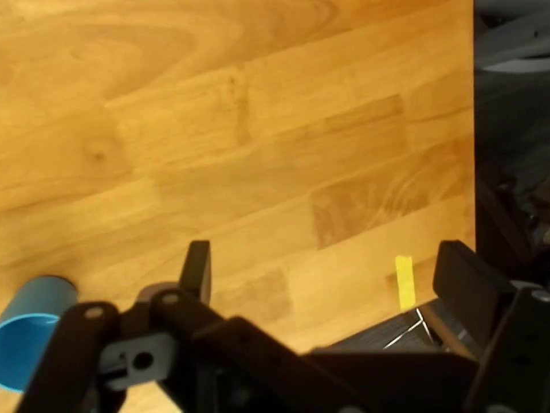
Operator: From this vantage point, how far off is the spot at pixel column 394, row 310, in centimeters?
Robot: ~57.5 cm.
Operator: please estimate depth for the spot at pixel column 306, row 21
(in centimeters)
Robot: ~39.9 cm.
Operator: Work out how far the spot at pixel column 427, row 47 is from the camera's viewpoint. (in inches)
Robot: ~17.9 in.
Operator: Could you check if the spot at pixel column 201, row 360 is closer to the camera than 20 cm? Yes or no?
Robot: Yes.
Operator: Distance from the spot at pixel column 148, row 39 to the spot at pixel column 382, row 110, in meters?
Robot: ~0.251 m.
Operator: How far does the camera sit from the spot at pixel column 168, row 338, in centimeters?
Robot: ~10.8 cm.
